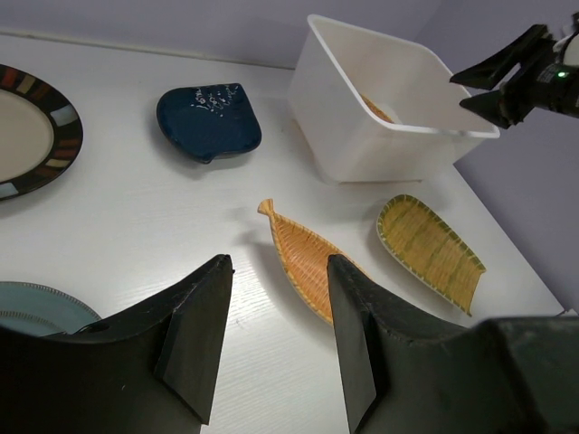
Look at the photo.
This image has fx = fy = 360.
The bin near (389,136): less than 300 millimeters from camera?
no

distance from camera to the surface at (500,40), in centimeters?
75.0 centimeters

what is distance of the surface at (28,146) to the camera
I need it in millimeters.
414 millimeters

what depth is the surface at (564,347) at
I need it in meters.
0.032 meters

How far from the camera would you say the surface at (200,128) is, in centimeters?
53.9 centimeters

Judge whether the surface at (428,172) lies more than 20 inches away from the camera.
yes

